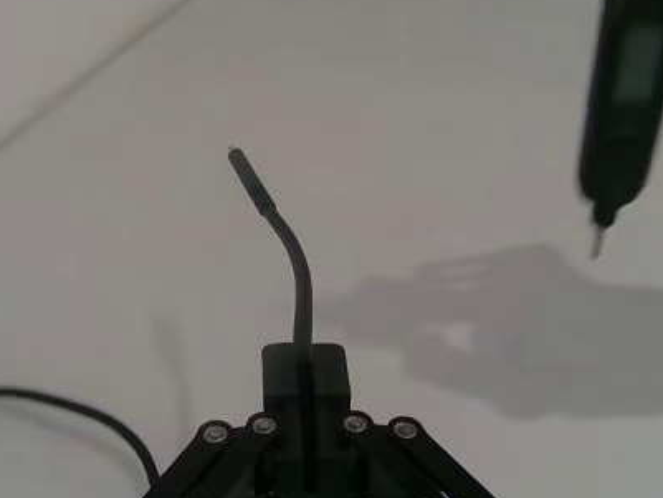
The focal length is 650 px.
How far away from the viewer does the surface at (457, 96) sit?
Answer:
The surface at (457, 96) sits about 18.6 inches away.
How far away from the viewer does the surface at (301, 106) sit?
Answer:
The surface at (301, 106) sits about 18.8 inches away.
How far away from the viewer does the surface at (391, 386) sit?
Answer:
The surface at (391, 386) sits about 11.1 inches away.
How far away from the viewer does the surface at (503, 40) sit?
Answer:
The surface at (503, 40) sits about 21.2 inches away.
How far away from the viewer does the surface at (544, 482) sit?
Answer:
The surface at (544, 482) sits about 9.6 inches away.
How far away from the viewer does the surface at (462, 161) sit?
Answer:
The surface at (462, 161) sits about 16.1 inches away.
